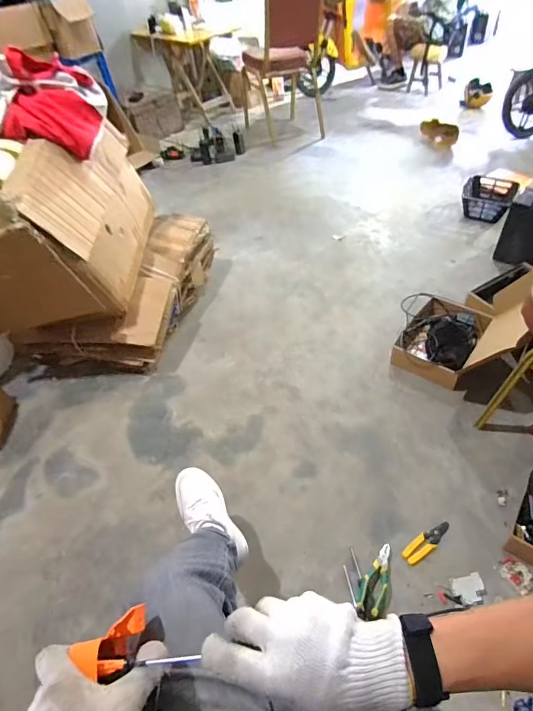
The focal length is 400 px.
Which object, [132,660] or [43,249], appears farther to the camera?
[43,249]

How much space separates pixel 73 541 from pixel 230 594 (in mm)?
811

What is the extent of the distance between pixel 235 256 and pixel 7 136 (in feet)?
3.412

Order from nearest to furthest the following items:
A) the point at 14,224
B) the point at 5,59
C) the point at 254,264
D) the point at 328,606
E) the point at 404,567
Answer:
the point at 328,606, the point at 404,567, the point at 14,224, the point at 5,59, the point at 254,264

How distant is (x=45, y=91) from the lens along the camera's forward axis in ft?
4.677

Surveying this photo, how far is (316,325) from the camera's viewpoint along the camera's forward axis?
1740 millimetres

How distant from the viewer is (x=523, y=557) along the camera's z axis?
892mm

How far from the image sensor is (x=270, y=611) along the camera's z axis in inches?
12.42

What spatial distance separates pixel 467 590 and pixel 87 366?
1.469m

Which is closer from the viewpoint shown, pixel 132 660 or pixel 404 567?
pixel 132 660

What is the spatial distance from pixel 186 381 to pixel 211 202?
142.6 centimetres

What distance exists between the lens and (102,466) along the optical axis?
1310mm

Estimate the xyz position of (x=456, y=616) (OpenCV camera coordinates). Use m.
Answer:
(0.161, 0.222, 0.287)

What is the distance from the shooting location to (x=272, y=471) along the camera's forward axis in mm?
1217

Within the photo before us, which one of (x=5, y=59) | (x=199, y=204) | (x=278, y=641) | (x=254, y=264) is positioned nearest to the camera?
(x=278, y=641)

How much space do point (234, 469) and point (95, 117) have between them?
3.944 ft

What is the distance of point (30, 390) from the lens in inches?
63.81

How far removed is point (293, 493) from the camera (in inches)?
44.71

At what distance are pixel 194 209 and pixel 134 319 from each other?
122.6 centimetres

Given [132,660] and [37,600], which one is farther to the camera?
[37,600]

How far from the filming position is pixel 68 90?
1.455 m

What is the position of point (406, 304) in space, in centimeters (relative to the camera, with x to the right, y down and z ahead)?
(58.7, -20.3, 163.7)

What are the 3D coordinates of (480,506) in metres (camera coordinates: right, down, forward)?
(0.635, 0.445, 1.044)
